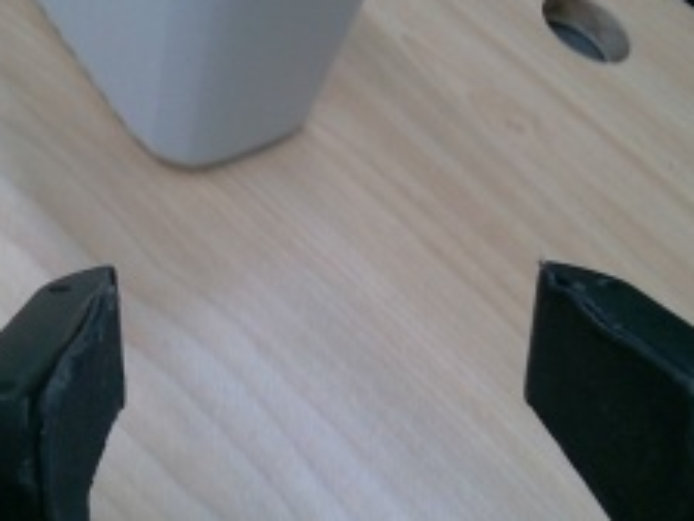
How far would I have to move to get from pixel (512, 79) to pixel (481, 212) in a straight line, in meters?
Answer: 0.082 m.
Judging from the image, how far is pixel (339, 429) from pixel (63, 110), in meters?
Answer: 0.137 m.
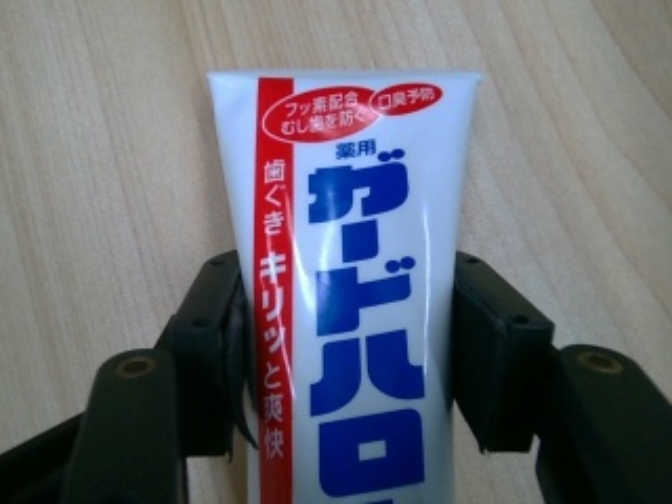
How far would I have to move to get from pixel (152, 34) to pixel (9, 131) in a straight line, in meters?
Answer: 0.043 m.
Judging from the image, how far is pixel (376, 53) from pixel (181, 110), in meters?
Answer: 0.052 m.
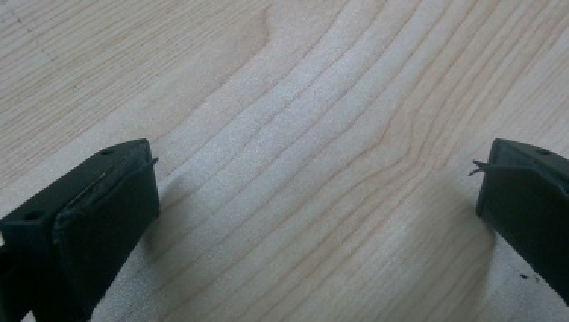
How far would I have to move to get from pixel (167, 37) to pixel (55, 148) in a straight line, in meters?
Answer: 0.053 m.
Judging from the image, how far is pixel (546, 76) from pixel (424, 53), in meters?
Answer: 0.043 m.
